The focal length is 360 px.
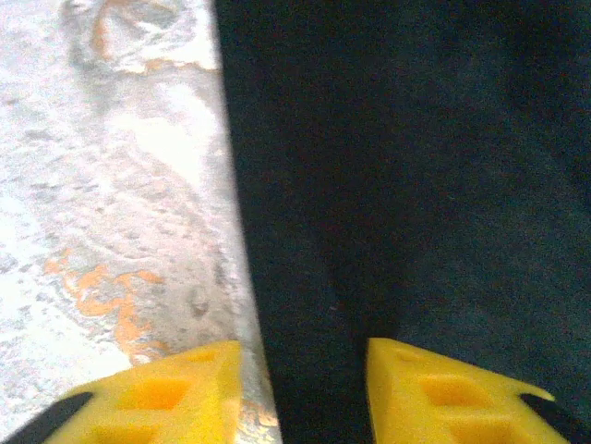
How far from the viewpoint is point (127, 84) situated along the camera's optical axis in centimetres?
8.3

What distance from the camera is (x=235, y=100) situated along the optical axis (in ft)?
0.282

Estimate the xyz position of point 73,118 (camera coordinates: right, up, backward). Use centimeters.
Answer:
(-5.2, 2.4, -8.2)

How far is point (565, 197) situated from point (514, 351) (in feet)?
0.146

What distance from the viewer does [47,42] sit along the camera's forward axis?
8.0cm

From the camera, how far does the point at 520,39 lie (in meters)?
0.092

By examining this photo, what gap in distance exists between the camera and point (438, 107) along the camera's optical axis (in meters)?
0.091

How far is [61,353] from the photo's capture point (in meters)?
0.088

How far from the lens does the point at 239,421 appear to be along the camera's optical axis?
0.306ft

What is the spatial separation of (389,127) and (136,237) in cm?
6.7

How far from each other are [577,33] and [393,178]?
0.061m

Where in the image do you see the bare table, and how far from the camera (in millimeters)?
(112, 185), 85 millimeters

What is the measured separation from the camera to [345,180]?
0.296 feet

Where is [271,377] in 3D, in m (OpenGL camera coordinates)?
(-0.007, -0.040, -0.094)

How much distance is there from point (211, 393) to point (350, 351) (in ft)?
0.137
